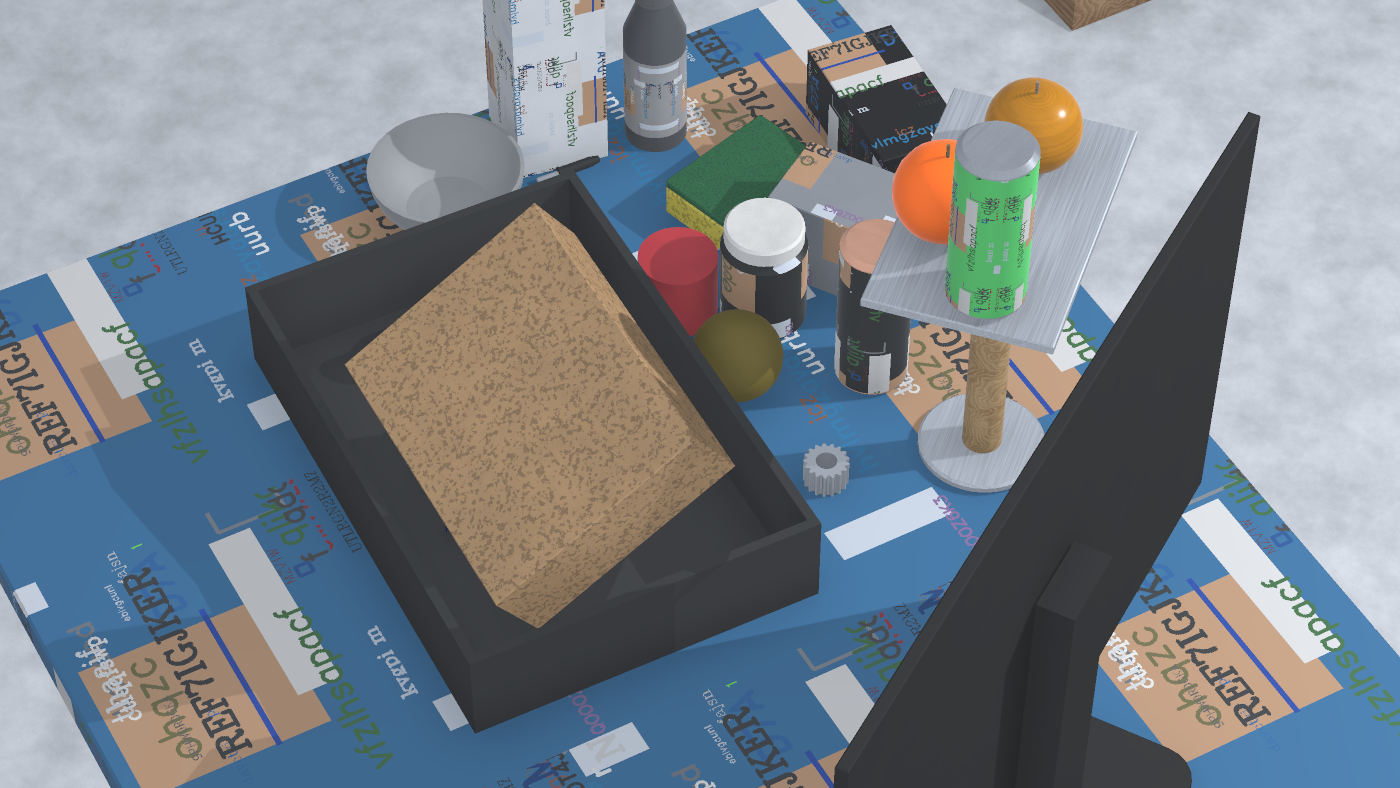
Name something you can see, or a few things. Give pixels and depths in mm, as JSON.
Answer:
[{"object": "ball", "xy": [741, 352], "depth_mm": 2544}, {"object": "sponge", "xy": [731, 176], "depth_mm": 2698}]

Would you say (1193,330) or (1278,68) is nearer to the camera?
(1193,330)

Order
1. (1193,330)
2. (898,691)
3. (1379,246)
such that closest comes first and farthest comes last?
1. (898,691)
2. (1193,330)
3. (1379,246)

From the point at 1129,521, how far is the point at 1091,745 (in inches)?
7.18

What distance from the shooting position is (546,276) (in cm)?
242.8

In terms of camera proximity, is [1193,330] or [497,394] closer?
[1193,330]

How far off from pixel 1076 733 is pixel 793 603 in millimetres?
299

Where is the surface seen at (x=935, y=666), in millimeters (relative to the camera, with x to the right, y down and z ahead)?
(127, 147, 1949)

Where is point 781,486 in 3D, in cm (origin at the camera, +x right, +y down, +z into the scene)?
(5.5, 6.3, 244.5)

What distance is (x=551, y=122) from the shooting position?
2.71 m

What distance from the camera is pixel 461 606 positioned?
96.97 inches

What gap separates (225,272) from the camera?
105.41 inches

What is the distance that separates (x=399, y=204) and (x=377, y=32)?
1419 mm

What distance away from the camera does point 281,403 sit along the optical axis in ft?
8.49

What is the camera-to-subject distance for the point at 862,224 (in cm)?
252.4

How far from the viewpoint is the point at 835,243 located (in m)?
2.62

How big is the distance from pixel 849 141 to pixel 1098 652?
0.64 metres

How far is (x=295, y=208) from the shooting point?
8.931ft
